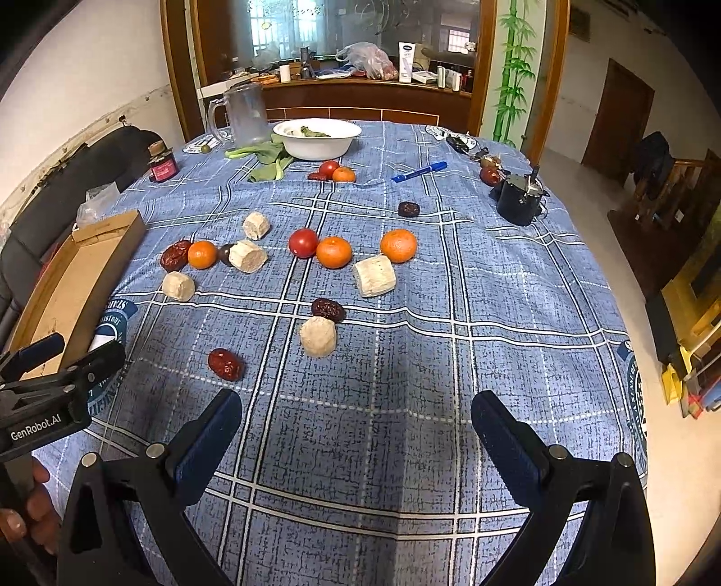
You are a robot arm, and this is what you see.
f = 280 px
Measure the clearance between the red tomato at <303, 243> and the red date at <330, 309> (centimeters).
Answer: 6.4 centimeters
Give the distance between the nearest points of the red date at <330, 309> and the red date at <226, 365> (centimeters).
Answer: 6.9 centimeters
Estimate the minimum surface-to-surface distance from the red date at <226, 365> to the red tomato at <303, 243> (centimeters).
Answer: 11.7 centimeters
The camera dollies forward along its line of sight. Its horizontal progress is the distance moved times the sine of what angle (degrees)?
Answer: 40 degrees
